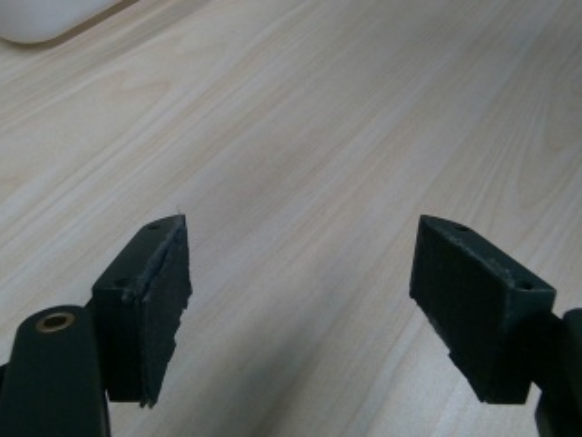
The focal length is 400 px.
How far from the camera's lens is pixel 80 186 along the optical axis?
0.16 metres

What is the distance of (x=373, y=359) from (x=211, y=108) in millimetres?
132

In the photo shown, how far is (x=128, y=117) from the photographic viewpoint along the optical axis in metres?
0.18

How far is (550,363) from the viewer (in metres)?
0.07

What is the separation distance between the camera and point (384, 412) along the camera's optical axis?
0.440 ft

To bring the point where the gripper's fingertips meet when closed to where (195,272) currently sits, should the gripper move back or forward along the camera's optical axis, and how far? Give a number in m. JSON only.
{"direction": "forward", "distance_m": 0.034}

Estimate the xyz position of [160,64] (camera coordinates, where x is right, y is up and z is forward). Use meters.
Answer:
(-0.067, 0.079, 0.198)

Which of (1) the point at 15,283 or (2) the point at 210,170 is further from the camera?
(2) the point at 210,170

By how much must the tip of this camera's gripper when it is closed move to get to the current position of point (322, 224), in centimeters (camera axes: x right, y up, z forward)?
(1.0, 0.5, 5.2)

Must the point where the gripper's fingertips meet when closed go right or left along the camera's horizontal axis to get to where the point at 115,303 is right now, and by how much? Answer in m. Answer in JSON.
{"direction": "left", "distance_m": 0.033}

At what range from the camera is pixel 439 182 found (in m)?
0.18

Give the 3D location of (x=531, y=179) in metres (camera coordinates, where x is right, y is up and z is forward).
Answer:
(0.113, 0.018, 0.192)

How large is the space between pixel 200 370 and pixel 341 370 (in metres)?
0.05

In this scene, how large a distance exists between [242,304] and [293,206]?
47mm

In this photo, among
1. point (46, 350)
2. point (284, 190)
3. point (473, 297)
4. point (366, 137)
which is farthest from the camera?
point (366, 137)

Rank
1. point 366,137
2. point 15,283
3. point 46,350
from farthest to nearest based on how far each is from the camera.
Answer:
point 366,137, point 15,283, point 46,350

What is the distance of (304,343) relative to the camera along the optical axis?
0.464 ft

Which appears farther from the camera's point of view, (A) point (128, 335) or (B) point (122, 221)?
(B) point (122, 221)

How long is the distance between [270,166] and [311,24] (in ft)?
0.35

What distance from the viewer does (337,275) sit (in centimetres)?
15.5

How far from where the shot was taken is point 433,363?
144mm

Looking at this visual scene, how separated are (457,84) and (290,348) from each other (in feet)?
0.55

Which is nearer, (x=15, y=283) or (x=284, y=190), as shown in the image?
(x=15, y=283)

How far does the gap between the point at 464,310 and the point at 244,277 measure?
0.09 meters

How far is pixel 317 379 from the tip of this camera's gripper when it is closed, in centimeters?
5.3

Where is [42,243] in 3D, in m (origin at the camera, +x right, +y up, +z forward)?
(-0.095, -0.009, 0.145)

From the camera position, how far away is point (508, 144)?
0.20 meters
